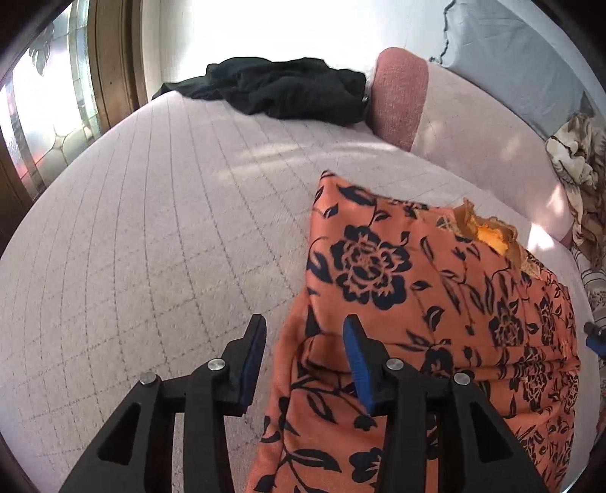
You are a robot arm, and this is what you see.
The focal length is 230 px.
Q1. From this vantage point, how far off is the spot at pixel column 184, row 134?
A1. 28.4 cm

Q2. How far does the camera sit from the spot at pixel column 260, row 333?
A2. 10.1 cm

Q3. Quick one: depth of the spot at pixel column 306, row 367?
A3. 13.1 cm

